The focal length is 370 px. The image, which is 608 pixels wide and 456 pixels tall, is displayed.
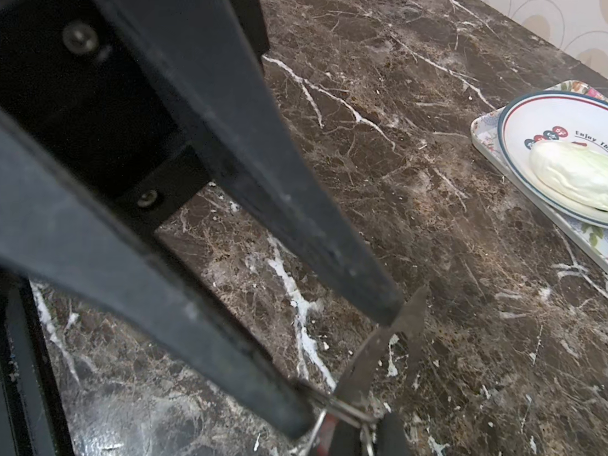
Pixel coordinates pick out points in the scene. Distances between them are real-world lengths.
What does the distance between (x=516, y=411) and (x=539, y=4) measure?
612mm

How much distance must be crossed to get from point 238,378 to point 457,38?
1.988 ft

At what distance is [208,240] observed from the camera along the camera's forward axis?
0.342m

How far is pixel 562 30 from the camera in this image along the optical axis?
534 millimetres

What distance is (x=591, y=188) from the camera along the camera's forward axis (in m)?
0.302

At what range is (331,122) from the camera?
42.6 centimetres

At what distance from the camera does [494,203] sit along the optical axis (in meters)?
0.349

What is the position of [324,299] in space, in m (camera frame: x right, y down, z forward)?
(0.019, 0.054, 0.301)

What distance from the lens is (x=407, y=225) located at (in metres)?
0.338

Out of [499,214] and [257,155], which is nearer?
[257,155]

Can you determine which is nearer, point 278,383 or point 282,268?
point 278,383

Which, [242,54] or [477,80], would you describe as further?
[477,80]

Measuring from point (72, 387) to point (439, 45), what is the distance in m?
0.556

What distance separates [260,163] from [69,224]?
0.098ft

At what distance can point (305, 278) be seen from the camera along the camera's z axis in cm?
31.3

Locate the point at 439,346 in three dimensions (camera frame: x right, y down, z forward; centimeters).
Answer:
(10.6, 8.7, 27.2)

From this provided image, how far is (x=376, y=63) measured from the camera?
1.620 ft
